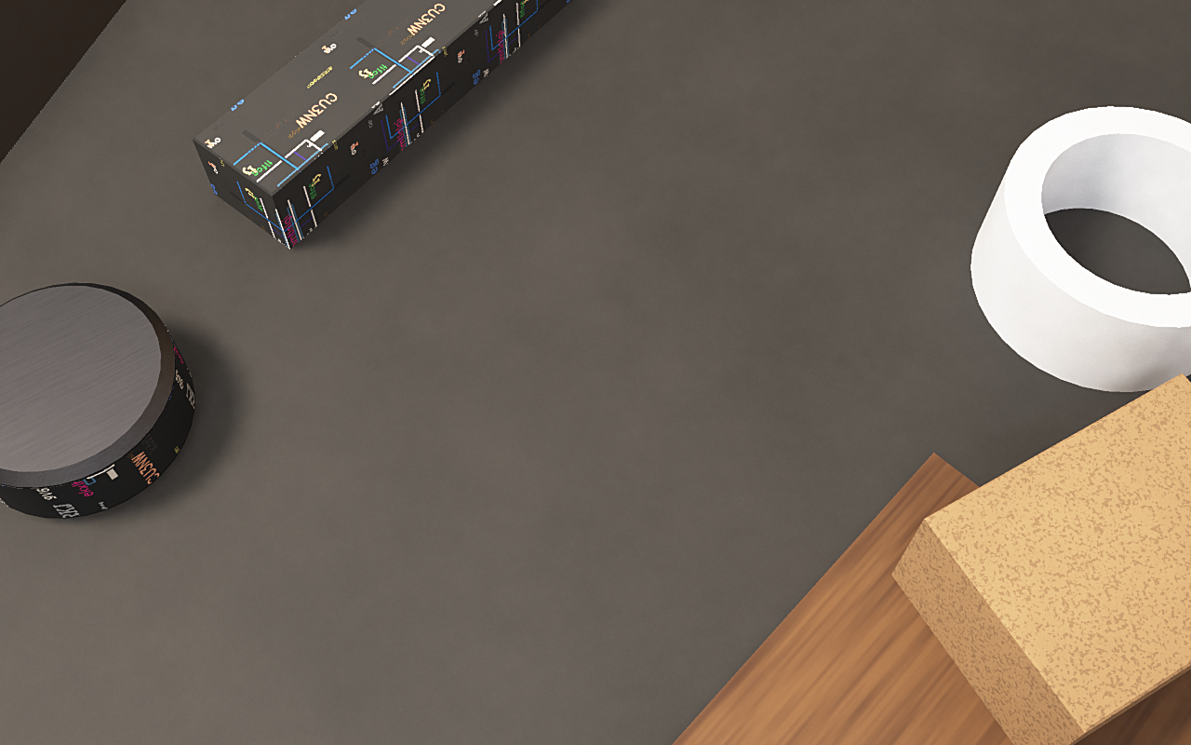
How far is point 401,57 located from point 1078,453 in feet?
1.014

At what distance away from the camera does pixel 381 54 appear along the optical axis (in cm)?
52.8

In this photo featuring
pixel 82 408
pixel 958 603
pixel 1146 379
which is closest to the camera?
pixel 958 603

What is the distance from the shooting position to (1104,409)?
1.603 ft

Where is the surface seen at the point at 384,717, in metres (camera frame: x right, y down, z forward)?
(-0.071, 0.117, 0.427)

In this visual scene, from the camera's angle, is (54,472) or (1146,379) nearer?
(54,472)

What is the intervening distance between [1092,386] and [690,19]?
248mm

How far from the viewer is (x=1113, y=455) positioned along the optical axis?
418 millimetres

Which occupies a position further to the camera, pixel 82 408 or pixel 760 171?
pixel 760 171

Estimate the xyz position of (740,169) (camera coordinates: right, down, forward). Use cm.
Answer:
(6.3, -8.8, 54.6)

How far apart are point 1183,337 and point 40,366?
41.4cm

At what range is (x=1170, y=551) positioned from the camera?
0.401 meters

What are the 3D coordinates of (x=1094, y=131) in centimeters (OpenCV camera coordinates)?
(19.6, -9.5, 49.6)

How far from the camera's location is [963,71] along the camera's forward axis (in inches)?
22.66

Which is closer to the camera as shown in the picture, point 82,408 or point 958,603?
point 958,603

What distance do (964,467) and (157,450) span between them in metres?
0.299

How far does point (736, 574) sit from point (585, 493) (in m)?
0.063

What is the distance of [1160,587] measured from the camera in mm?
395

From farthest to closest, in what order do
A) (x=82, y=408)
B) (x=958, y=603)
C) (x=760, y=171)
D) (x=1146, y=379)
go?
1. (x=760, y=171)
2. (x=1146, y=379)
3. (x=82, y=408)
4. (x=958, y=603)

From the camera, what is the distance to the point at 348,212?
1.749ft

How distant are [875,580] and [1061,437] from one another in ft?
0.322

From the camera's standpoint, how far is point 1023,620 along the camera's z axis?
389mm

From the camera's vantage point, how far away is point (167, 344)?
46.2 centimetres
